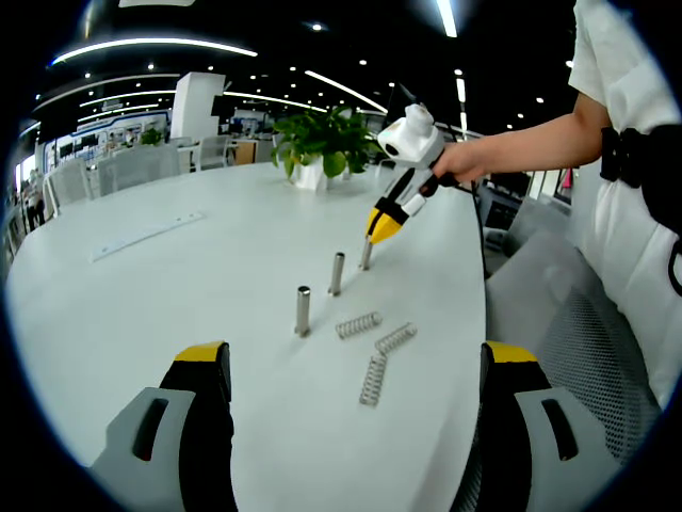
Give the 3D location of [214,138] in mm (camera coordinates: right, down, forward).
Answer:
(-1788, -1463, 2320)

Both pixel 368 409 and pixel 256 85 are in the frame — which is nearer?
pixel 368 409

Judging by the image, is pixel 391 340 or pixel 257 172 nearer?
pixel 391 340

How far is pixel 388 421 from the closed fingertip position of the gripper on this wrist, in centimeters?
9.4

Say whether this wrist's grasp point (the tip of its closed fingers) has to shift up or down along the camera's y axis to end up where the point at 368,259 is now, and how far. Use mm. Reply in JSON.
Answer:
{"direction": "up", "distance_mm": 43}

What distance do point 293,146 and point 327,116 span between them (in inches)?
5.82

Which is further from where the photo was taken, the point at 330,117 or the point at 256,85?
the point at 256,85

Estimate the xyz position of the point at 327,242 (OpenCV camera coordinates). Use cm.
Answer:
(-4.2, -1.2, 41.3)

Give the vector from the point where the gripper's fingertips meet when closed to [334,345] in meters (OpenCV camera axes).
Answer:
(-0.020, 0.039, 0.100)

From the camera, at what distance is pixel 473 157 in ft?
0.874

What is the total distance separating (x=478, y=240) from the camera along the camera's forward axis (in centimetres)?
59.6

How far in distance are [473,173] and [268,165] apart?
42.74 inches

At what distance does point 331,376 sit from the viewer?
182 mm

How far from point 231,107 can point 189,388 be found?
4.297 meters

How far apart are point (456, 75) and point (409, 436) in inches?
188.92

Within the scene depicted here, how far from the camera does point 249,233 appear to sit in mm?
398

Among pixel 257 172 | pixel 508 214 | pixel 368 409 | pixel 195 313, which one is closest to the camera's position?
pixel 368 409

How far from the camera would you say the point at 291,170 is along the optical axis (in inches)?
28.23

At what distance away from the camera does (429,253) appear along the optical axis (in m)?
0.450

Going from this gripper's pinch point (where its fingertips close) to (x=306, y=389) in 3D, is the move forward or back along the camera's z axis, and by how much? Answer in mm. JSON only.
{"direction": "forward", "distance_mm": 48}

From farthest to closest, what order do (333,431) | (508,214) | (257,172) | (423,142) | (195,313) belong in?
(508,214) → (257,172) → (423,142) → (195,313) → (333,431)

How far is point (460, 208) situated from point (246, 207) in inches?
34.90

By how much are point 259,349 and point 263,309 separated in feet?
0.185

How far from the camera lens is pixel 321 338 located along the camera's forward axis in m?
0.220

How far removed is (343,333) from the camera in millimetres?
228

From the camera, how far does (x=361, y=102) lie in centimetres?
529.8

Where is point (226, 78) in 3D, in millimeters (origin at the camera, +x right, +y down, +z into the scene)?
(-3298, -4541, 4019)
